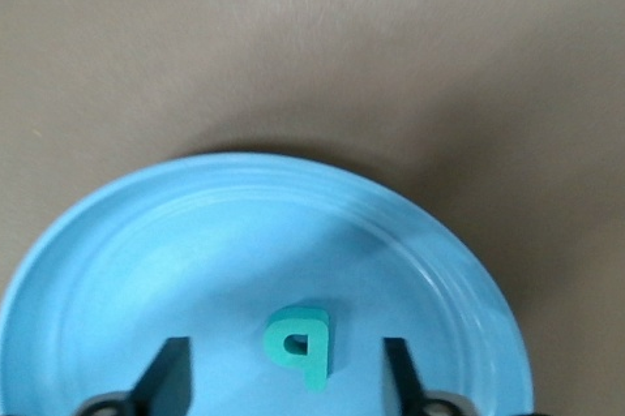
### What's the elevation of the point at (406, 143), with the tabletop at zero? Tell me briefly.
Its height is 0 mm.

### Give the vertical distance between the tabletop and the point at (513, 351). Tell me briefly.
It's 20 mm up.

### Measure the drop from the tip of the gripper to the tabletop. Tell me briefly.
The tips are 37 mm up.

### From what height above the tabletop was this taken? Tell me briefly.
The camera is at 183 mm.

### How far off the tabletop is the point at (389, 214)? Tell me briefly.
Its height is 16 mm.

